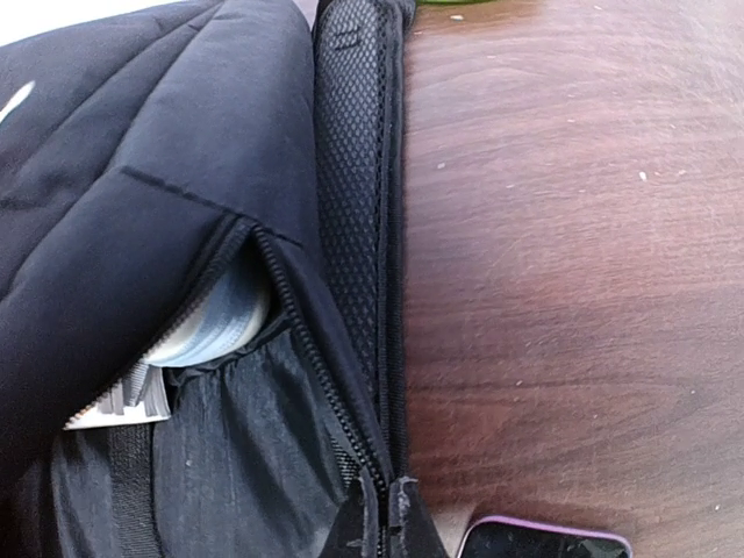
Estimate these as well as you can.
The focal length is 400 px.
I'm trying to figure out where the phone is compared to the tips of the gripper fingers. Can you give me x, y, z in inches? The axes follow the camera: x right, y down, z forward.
(1.8, 1.8, 1.3)

